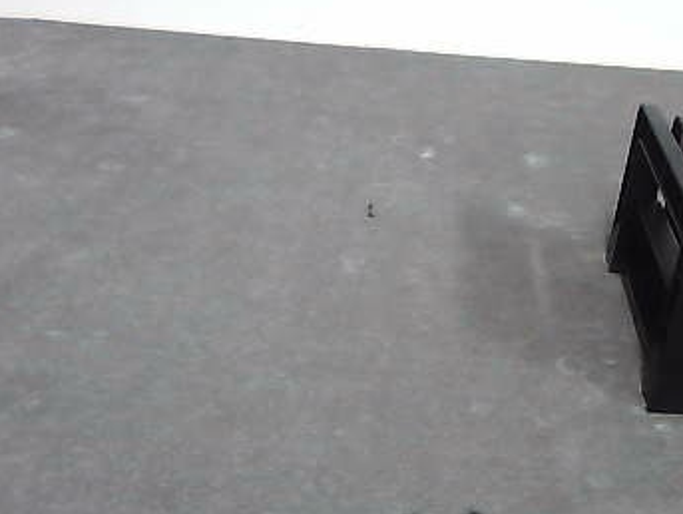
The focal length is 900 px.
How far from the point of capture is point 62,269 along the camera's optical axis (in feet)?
1.348

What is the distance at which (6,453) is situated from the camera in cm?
30.7

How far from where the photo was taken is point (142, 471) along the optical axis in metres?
0.299

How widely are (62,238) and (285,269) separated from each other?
10.5 centimetres

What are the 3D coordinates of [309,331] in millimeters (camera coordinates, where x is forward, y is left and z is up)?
(372, 13, -31)

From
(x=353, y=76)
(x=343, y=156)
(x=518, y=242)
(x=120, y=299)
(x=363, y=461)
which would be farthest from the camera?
(x=353, y=76)

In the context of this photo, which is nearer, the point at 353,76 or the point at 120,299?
the point at 120,299

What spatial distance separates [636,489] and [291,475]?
116mm

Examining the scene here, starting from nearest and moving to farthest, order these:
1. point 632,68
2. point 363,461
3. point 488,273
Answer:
1. point 363,461
2. point 488,273
3. point 632,68

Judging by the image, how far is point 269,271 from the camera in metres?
0.415

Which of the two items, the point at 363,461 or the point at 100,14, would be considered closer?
the point at 363,461

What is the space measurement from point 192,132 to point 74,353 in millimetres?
229

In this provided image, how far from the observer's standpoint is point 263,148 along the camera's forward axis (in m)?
0.539

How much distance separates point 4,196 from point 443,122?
262 mm

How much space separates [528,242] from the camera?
446 millimetres

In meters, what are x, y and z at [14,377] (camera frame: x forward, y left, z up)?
(0.343, 0.118, -0.044)

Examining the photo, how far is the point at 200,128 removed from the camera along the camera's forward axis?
22.08 inches

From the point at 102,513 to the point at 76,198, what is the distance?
22.6cm

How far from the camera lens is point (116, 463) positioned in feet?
0.992

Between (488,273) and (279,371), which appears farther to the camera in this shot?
(488,273)

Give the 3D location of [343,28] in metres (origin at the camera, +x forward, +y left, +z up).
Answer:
(0.722, -0.003, 0.176)

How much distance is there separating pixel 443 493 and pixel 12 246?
242 mm

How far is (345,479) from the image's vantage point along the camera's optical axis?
0.295 meters
